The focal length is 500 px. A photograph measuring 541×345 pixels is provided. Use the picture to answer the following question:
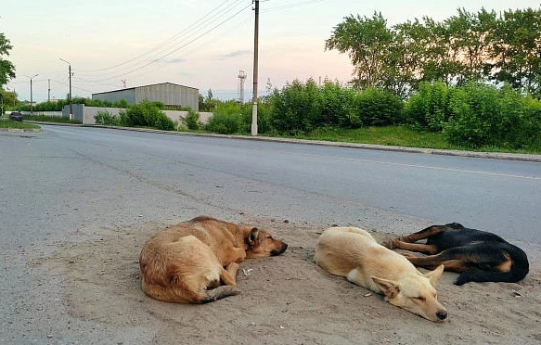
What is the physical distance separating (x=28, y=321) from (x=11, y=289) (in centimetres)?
71

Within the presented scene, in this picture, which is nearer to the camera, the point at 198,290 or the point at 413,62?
the point at 198,290

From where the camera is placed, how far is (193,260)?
3.81 m

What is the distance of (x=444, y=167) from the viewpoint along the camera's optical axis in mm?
14024

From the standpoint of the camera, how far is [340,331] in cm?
336

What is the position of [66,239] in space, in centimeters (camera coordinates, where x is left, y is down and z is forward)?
(228, 75, 542)

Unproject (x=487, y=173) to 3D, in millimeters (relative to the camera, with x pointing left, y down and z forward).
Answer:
(-5371, 39, 12568)

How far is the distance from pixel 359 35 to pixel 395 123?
24477 millimetres

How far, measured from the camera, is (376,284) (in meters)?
3.99

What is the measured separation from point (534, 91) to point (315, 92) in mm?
13243

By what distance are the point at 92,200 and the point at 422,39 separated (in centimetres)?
4724

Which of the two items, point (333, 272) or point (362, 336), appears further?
point (333, 272)

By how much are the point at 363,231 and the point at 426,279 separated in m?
1.23

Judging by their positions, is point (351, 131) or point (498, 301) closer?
point (498, 301)

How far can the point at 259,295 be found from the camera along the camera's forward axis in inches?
155

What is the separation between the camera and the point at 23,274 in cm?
428

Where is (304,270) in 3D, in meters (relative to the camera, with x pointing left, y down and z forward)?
(-0.31, 0.90, 4.55)

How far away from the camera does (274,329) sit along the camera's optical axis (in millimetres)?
3339

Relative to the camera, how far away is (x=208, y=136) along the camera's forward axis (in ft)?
109

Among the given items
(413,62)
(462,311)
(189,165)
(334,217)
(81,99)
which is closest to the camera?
(462,311)

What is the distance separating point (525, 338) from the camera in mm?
3404

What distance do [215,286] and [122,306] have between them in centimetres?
75

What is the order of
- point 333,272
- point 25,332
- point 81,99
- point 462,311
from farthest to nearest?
point 81,99, point 333,272, point 462,311, point 25,332
